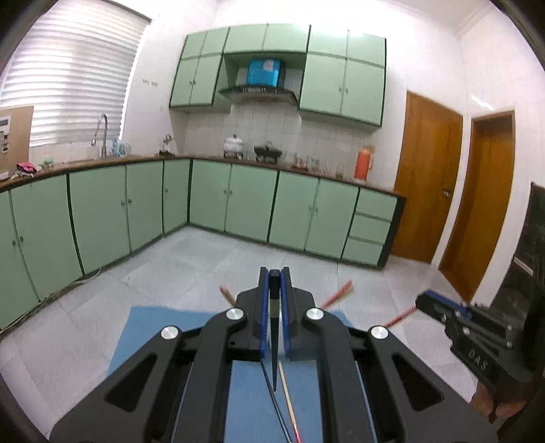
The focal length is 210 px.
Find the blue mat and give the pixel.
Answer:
(144, 325)

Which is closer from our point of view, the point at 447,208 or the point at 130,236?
the point at 130,236

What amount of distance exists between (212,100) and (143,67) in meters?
0.891

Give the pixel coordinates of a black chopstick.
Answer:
(274, 341)

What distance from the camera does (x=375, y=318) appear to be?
1216mm

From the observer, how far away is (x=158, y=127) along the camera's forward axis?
6.374 feet

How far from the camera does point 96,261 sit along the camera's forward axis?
41.34 inches

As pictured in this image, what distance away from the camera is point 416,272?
6.392ft

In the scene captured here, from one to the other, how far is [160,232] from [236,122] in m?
1.553

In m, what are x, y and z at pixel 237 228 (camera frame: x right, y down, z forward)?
(-0.369, 0.039, 2.094)

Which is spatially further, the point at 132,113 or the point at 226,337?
the point at 132,113

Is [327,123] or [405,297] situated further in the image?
[327,123]

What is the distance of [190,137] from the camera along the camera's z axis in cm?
249.3

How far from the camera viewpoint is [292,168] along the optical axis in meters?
1.859

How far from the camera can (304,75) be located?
1.592 meters

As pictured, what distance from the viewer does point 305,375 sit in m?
0.337

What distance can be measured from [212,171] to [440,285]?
272.4 cm

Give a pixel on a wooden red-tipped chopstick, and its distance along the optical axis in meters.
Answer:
(287, 398), 0.278 meters

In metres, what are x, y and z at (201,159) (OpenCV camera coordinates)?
(-0.738, -0.658, 1.970)

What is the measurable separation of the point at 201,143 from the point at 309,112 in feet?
4.845

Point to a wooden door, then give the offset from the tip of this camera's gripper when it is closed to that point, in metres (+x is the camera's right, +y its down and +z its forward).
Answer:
(426, 176), offset (1.796, -0.600, 1.827)
